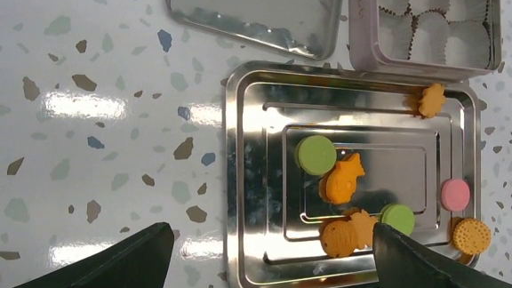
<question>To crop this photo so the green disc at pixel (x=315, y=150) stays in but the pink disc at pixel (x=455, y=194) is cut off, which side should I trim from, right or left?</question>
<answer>Right</answer>
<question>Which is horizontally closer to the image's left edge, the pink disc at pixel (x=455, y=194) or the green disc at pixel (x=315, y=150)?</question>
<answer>The green disc</answer>
